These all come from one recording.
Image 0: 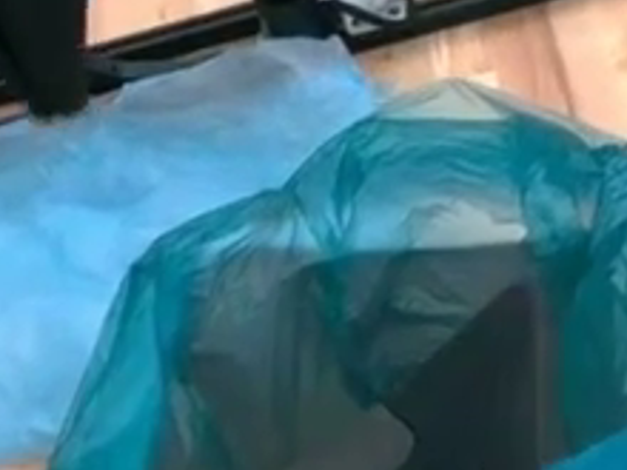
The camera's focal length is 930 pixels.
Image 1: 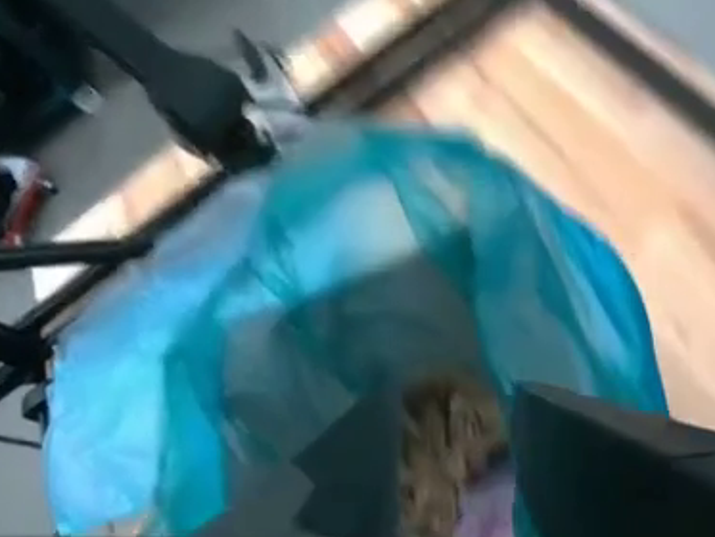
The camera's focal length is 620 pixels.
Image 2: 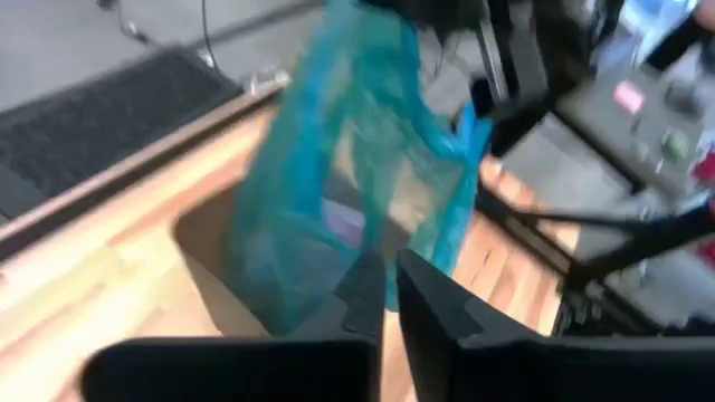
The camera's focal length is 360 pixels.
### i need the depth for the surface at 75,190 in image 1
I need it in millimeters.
2344 millimetres.

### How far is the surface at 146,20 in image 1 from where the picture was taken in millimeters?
2714 millimetres.

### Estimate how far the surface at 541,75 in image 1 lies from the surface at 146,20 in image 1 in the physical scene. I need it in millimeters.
2484 millimetres.

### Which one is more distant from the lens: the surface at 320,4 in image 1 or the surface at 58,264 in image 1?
The surface at 320,4 in image 1.

